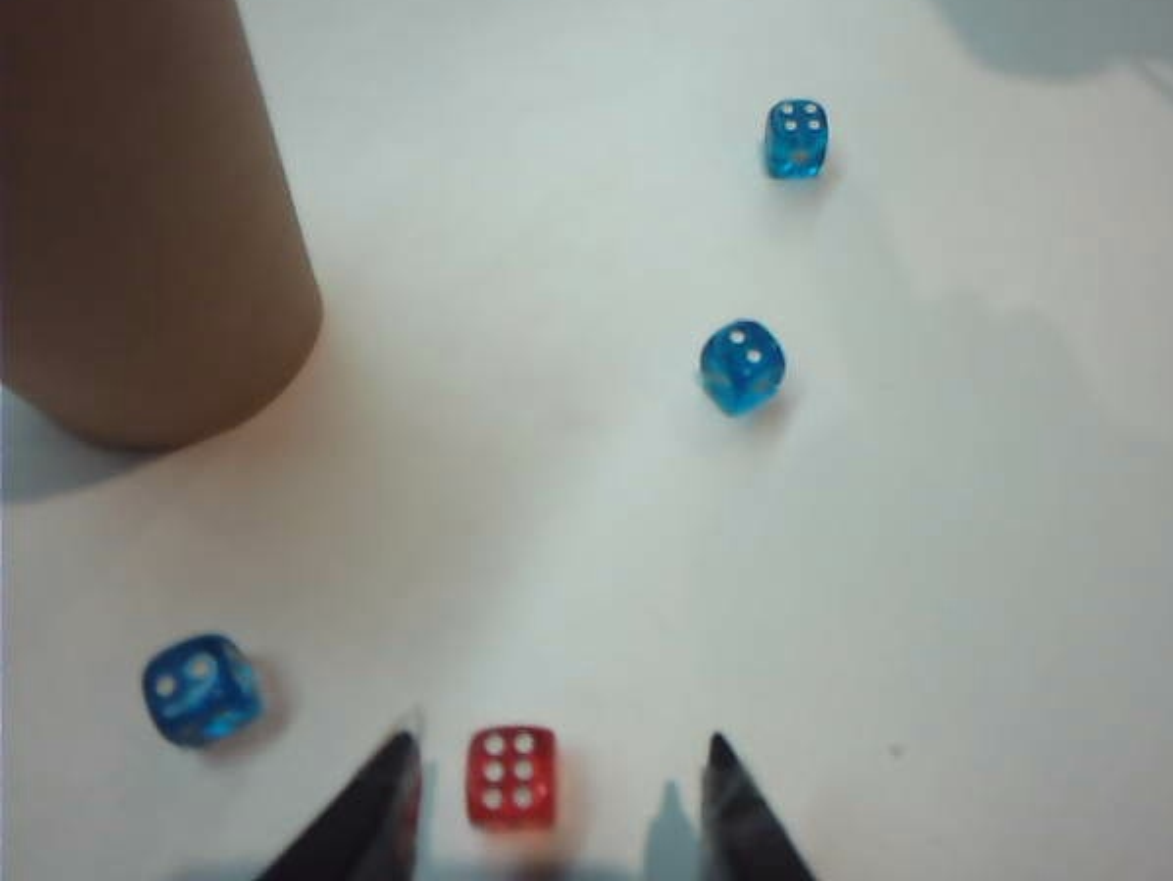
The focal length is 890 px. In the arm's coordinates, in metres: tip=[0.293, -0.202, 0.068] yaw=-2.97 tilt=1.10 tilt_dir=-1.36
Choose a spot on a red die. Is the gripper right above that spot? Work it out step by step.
Red die: pixel (512, 762)
Where the gripper would land: (597, 830)
Offset right in the image ≈ -0.010 m
Offset up in the image ≈ 0.006 m
Image right, in the arm's axes = (cos(yaw), sin(yaw)) = (cos(-2.97), sin(-2.97)) = (-0.985, -0.171)
Image up, in the arm's axes = (-sin(yaw), cos(yaw)) = (0.171, -0.985)
Move = offset right · image right + offset up · image up = -0.010 · (-0.985, -0.171) + 0.006 · (0.171, -0.985) = (0.011, -0.004) m
Target = tip + move = (0.293, -0.202) + (0.011, -0.004) = (0.304, -0.206) m
Distance to move = √(0.011² + (-0.004)²) = 0.012 m
Lined up (within 0.02 m)? 0.012 < 0.02, so yes
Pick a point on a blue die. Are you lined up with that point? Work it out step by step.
Blue die: pixel (203, 695)
Where the gripper would land: (597, 830)
Offset right in the image ≈ -0.054 m
Offset up in the image ≈ 0.013 m
Image right, in the arm's axes = (cos(yaw), sin(yaw)) = (cos(-2.97), sin(-2.97)) = (-0.985, -0.171)
Image up, in the arm's axes = (-sin(yaw), cos(yaw)) = (0.171, -0.985)
Move = offset right · image right + offset up · image up = -0.054 · (-0.985, -0.171) + 0.013 · (0.171, -0.985) = (0.055, -0.004) m
Target = tip + move = (0.293, -0.202) + (0.055, -0.004) = (0.348, -0.206) m
Distance to move = √(0.055² + (-0.004)²) = 0.055 m
Lined up (within 0.02 m)? 0.055 ≥ 0.02, so no
